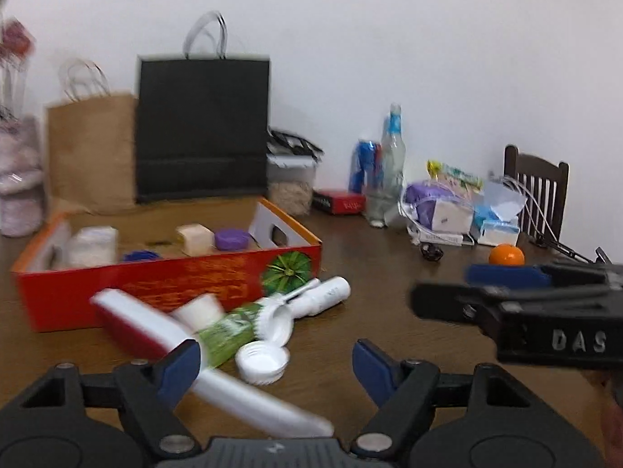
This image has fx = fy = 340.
> To place the cardboard box at pixel 56,298 at the horizontal centre of the image, should we move it left or right? Answer in JSON.
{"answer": "right"}
> Determine if the cardboard box at pixel 56,298 sits right or left of the white cap at pixel 262,361 in the picture. Answer in JSON.
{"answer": "left"}
> is the white cap at pixel 262,361 more than 7 cm across
Answer in JSON.
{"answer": false}
